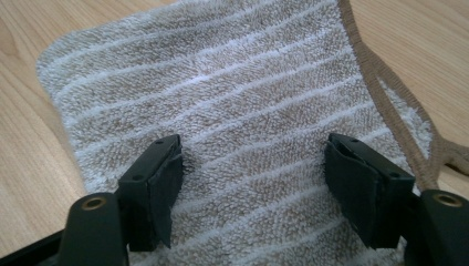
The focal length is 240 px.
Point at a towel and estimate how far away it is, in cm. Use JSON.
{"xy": [221, 83], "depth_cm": 12.8}
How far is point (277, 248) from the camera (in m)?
0.090
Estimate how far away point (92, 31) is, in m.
0.132
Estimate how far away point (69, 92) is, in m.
0.113
